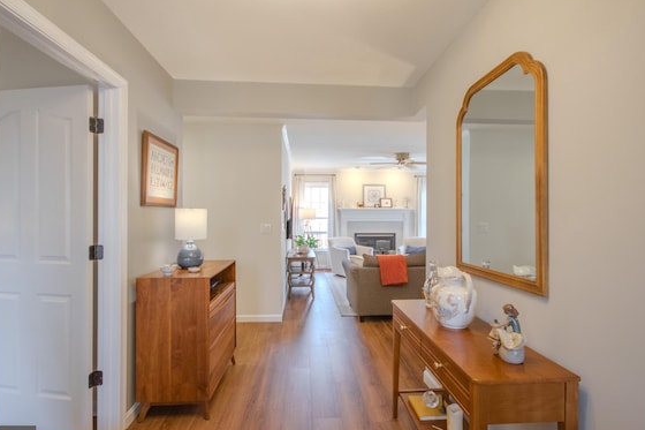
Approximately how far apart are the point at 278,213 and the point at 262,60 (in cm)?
211

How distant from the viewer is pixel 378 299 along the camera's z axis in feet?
13.6

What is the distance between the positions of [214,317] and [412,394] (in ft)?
4.78

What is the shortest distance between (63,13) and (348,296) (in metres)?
4.41

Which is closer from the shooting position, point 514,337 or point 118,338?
point 514,337

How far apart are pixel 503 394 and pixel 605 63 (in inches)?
46.6

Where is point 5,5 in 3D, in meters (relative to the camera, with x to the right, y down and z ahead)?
(-1.18, -0.78, 1.17)

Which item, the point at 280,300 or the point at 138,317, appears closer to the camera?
the point at 138,317

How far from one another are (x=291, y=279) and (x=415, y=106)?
13.8 ft

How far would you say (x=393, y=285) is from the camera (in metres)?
4.10

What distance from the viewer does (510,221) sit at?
1.57 m

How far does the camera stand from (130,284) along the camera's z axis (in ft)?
6.89

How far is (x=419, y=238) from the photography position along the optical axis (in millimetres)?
7276

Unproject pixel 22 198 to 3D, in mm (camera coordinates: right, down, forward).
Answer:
(-1812, -101, 1931)

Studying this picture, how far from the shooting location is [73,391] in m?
1.94

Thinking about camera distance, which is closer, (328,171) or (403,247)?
(403,247)

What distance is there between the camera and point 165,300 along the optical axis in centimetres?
212

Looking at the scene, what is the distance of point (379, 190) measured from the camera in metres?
8.25

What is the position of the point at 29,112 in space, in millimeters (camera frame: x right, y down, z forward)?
(-1777, -625, 1922)

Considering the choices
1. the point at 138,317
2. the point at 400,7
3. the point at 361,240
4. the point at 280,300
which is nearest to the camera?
the point at 400,7

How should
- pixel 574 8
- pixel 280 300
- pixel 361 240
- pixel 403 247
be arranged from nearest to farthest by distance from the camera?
pixel 574 8 → pixel 280 300 → pixel 403 247 → pixel 361 240

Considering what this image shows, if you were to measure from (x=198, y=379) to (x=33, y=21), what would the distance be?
2.10 metres

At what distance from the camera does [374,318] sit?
4.27 meters
